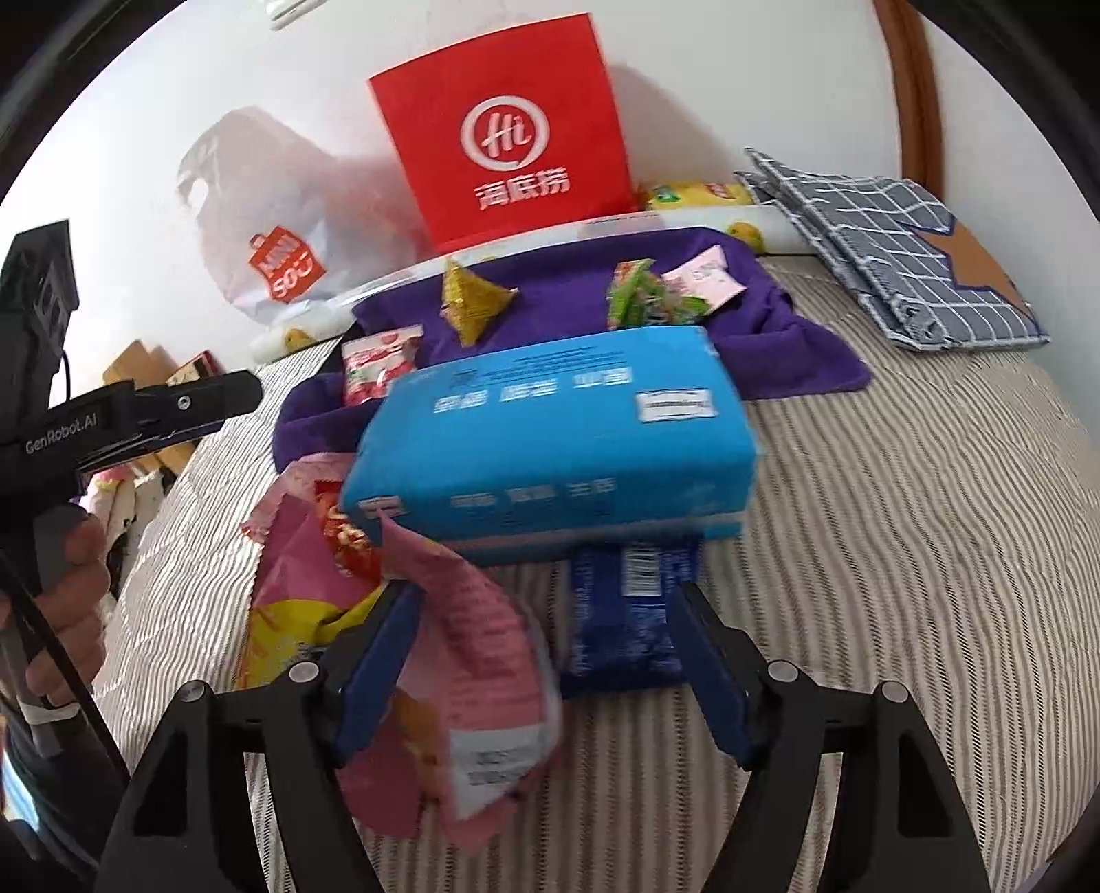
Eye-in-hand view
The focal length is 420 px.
the blue box at (524, 454) span across: 3.6 inches.
the blue snack packet at (620, 649) z distance from camera: 5.1 inches.
